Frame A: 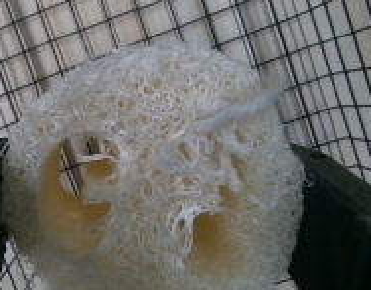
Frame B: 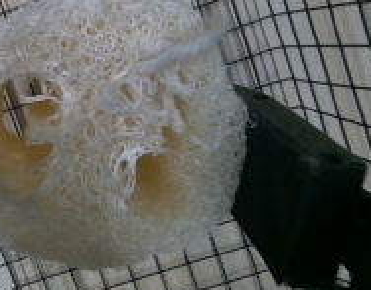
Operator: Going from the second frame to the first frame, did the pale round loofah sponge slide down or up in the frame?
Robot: down
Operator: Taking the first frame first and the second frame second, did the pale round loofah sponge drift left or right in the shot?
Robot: left
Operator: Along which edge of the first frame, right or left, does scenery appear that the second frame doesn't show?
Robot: left
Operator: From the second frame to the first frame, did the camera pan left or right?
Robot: left
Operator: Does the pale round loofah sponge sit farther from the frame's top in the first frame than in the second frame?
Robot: yes
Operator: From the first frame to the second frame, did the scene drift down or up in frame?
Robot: up
